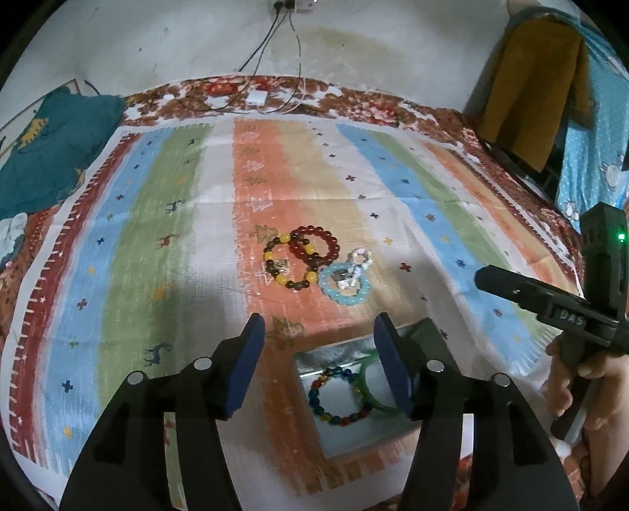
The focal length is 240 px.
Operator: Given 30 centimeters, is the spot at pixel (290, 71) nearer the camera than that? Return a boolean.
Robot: false
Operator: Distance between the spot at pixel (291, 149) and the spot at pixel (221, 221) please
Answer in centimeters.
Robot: Looks like 28.9 centimeters.
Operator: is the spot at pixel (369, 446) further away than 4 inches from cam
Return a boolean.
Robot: true
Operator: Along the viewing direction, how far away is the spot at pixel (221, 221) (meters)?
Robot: Looks like 0.334 meters.
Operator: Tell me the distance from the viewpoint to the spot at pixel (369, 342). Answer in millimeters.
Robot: 206 millimeters or so.
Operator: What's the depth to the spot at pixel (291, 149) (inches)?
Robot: The depth is 20.6 inches.
